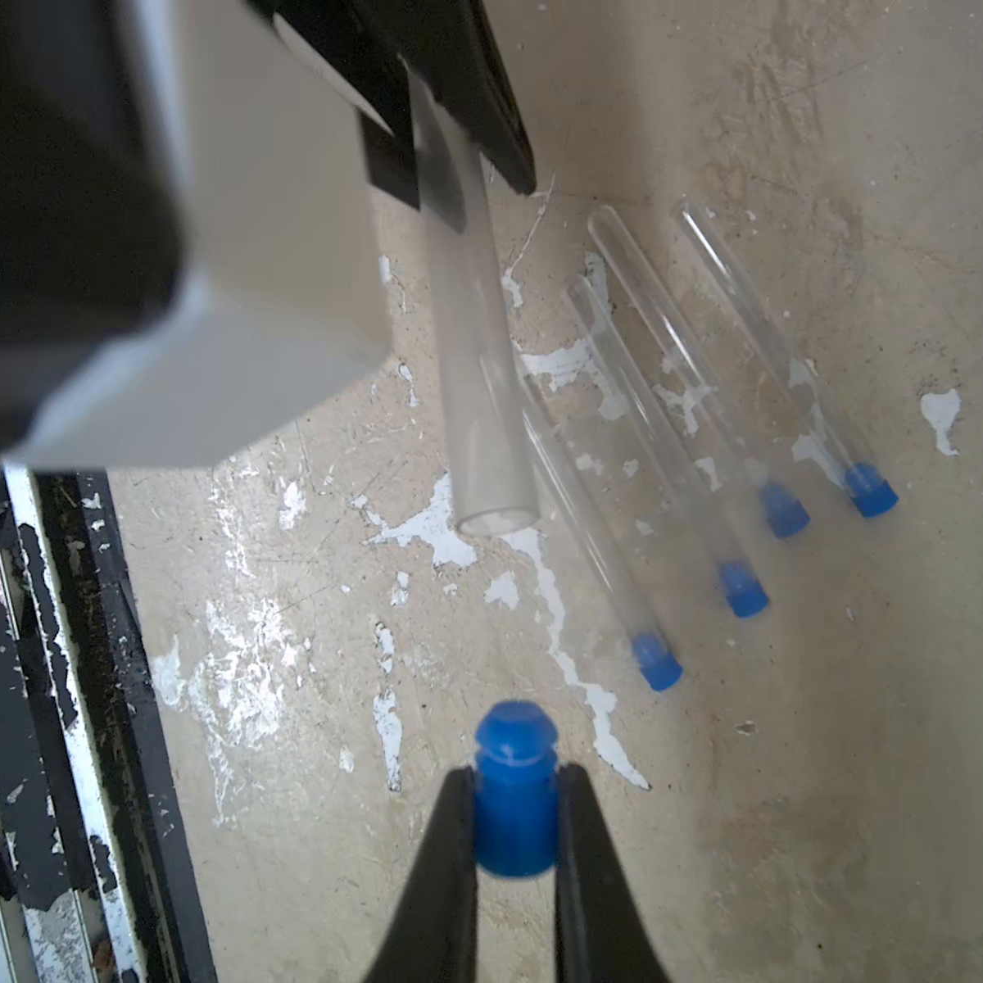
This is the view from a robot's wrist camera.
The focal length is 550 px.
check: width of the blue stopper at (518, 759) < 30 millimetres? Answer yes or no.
yes
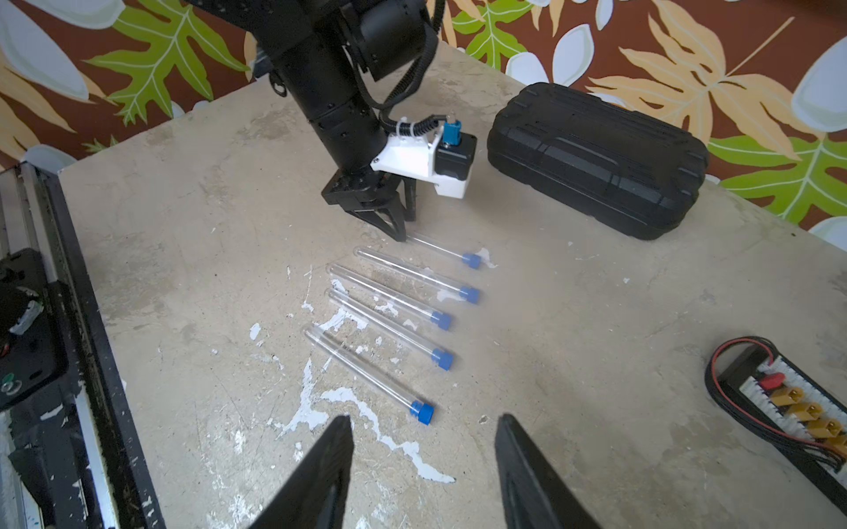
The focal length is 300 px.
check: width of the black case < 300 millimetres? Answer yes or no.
yes
